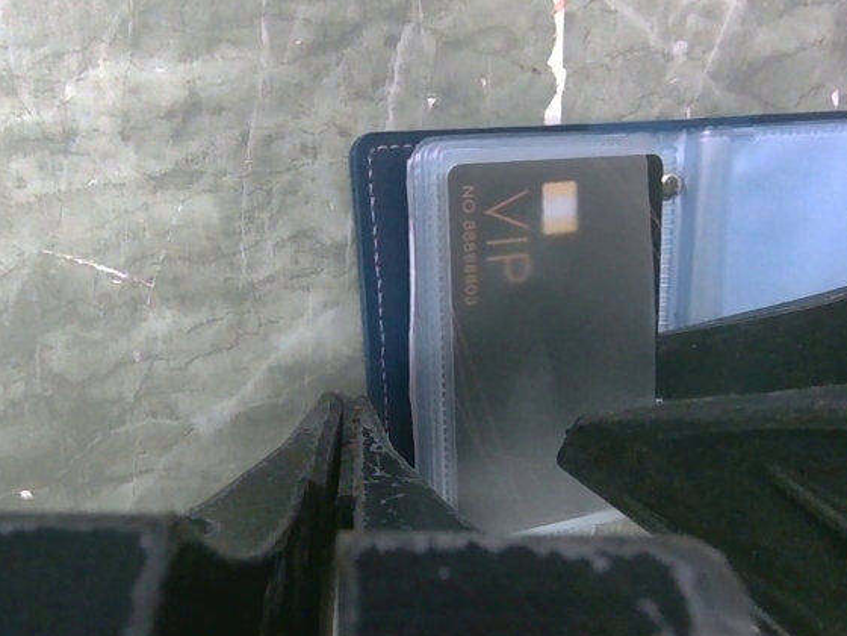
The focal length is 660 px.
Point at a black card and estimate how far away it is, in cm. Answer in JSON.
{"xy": [549, 217], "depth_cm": 14.0}
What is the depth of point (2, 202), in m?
0.126
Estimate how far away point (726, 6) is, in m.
0.159
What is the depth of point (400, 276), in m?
0.142
